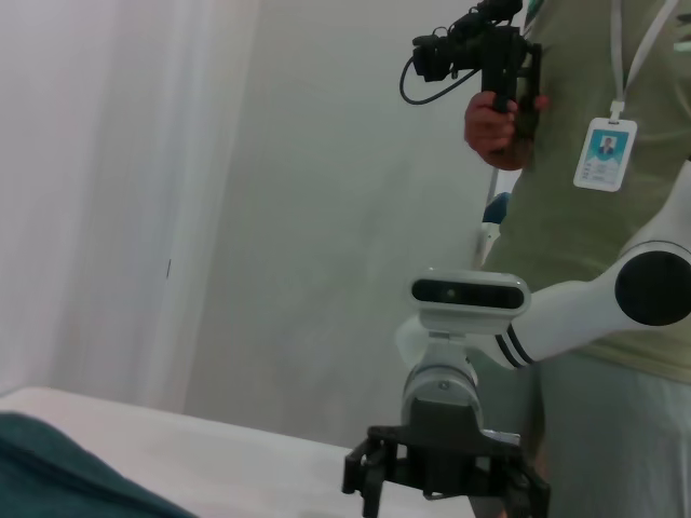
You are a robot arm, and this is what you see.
the point at column 173, row 31 depth (from camera)	102 centimeters.
the person at column 606, row 216 depth (from camera)	85 centimeters.
the point at column 435, row 178 depth (from camera)	162 centimeters.
the point at column 378, row 147 depth (from camera)	159 centimeters.
